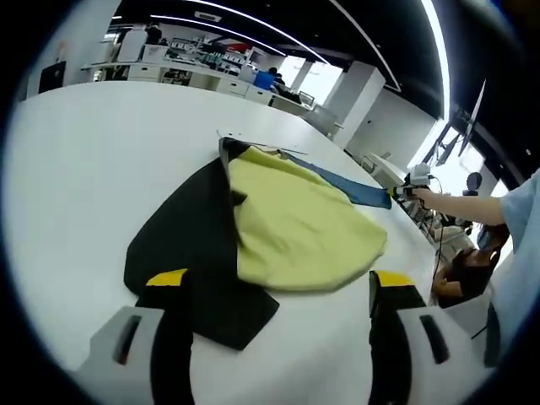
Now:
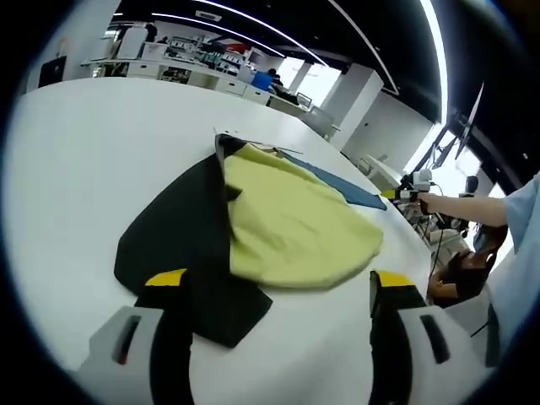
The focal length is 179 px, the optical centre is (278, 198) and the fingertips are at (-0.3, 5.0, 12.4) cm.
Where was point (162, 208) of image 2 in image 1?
[169, 215]
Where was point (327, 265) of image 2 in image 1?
[331, 267]
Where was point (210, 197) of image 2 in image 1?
[215, 201]
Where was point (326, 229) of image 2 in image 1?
[331, 230]
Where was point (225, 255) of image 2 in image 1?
[232, 260]
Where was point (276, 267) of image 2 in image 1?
[281, 271]
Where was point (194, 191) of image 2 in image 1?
[199, 196]
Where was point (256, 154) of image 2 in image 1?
[260, 157]
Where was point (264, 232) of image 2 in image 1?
[268, 235]
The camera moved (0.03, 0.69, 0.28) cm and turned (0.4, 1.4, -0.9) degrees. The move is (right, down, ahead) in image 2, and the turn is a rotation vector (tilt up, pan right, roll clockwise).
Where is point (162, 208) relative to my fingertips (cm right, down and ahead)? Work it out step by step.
In image 1: (169, 215)
Lens distortion: too large to triangulate
Depth ≈ 16.4 cm
Right of the camera ≈ -12.6 cm
Down from the camera ≈ 1.1 cm
From the fingertips = (right, down, depth) - fingertips = (-12.6, 1.1, 16.4) - (-0.3, 5.0, 12.4) = (-12.3, -3.9, 4.0) cm
Is that point where the fingertips would close? no
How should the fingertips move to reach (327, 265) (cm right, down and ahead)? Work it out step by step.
In image 1: (331, 267)
Lens distortion: small
With the camera's turn undone = (331, 267) rotated by (-0.4, -1.4, 0.9) degrees = (325, 269)
Disparity in y = 269 - 265 = 4 px, too small to triangulate
Depth ≈ 21.4 cm
Right of the camera ≈ 6.4 cm
Down from the camera ≈ 8.7 cm
From the fingertips = (right, down, depth) - fingertips = (6.4, 8.7, 21.4) - (-0.3, 5.0, 12.4) = (6.7, 3.7, 9.0) cm
Is that point where the fingertips would close? no
